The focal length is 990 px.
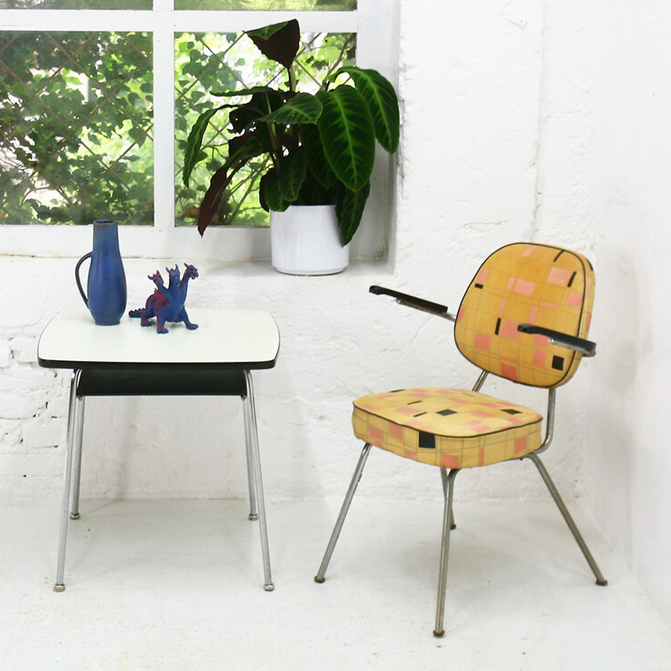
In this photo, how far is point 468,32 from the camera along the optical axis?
2.90 meters

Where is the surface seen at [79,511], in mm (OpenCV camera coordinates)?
(-775, 532, 3004)

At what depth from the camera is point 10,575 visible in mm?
2587

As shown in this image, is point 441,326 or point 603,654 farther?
point 441,326

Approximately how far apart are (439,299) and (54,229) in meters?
1.24

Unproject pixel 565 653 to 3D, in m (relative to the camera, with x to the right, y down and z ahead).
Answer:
(0.53, 0.73, 2.27)

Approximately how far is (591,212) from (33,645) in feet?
6.45

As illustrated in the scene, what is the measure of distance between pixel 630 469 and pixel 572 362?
0.43m

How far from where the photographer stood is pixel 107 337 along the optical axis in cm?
252

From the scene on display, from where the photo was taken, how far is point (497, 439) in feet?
7.63

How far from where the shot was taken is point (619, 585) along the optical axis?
259cm

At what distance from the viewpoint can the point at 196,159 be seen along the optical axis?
2.88 meters

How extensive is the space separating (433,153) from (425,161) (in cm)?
3

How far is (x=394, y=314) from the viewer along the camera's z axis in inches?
120

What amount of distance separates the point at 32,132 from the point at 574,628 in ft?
7.20

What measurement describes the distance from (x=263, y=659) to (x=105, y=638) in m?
0.38

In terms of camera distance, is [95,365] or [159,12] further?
[159,12]

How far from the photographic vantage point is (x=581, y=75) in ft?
9.69

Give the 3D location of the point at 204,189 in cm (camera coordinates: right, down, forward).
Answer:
(-42, -47, 322)

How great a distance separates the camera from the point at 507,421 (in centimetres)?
240

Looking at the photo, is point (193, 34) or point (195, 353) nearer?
point (195, 353)
